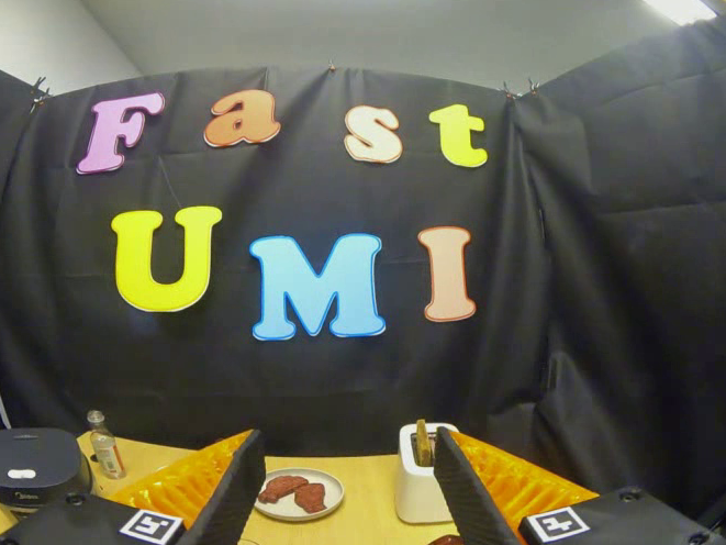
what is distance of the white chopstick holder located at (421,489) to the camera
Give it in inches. 18.8 inches
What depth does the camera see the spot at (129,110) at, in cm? 91.4 centimeters
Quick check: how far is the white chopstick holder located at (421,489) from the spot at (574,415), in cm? 59.7 centimeters
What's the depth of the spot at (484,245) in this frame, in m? 1.073 meters
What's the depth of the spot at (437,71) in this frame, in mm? 1357 millimeters
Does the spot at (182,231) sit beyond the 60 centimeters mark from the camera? Yes
